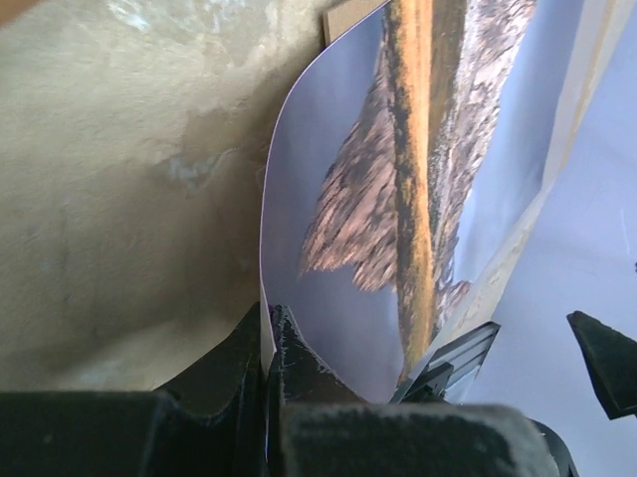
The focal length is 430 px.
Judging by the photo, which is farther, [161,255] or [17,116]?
[161,255]

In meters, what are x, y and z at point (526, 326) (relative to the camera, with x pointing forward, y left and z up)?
(0.644, -0.305, -0.130)

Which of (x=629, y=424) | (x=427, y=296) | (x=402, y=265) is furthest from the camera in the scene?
(x=629, y=424)

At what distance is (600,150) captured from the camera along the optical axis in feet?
1.95

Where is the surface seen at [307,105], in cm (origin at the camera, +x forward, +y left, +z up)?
(15.3, 0.4, 4.7)

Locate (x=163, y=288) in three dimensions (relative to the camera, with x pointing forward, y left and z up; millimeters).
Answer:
(135, 50, -16)

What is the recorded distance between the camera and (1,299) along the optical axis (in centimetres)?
9.7

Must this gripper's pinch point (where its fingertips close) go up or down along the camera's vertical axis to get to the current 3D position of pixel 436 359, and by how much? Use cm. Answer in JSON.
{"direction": "down", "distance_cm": 10.5}

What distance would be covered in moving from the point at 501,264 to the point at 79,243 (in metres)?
0.48

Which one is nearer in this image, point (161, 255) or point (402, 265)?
point (161, 255)

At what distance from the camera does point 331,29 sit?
146mm

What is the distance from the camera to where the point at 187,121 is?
0.390 ft

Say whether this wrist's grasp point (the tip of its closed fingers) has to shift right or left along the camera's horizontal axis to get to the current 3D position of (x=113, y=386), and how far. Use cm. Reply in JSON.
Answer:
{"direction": "left", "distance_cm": 5.0}

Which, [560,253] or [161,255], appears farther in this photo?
[560,253]

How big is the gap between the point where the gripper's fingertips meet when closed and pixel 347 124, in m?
0.08

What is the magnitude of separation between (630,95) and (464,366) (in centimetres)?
41.5

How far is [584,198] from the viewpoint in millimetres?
602

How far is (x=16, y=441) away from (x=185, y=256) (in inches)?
4.33

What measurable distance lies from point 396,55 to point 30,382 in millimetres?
176

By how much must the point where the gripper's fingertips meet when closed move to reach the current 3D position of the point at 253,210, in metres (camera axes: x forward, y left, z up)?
(0.006, 0.007, 0.036)

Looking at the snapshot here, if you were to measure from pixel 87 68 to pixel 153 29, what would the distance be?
19 millimetres

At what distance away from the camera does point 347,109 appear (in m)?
0.17

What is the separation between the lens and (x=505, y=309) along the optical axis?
66.3 centimetres

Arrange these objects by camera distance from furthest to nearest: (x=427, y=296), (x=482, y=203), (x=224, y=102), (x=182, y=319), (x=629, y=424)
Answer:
(x=629, y=424) → (x=482, y=203) → (x=427, y=296) → (x=182, y=319) → (x=224, y=102)

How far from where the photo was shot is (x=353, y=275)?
22.4cm

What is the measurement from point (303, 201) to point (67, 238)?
0.09 m

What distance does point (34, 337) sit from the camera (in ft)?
0.35
